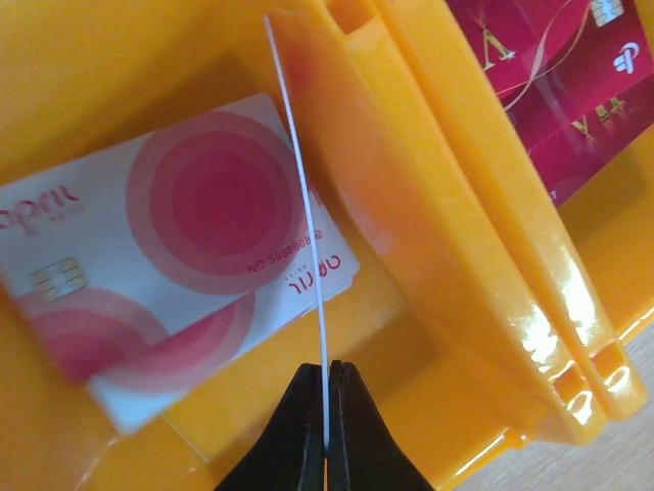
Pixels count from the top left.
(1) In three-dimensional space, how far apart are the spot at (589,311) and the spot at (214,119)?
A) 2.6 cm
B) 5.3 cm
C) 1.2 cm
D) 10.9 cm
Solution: D
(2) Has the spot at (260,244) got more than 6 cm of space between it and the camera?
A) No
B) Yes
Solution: B
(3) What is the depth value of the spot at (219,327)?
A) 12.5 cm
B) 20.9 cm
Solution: A
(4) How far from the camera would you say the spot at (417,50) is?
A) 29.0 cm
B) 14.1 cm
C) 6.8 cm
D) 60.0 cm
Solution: C
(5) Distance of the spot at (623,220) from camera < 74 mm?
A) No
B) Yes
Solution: A
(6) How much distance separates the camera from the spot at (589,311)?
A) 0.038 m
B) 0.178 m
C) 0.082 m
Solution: C
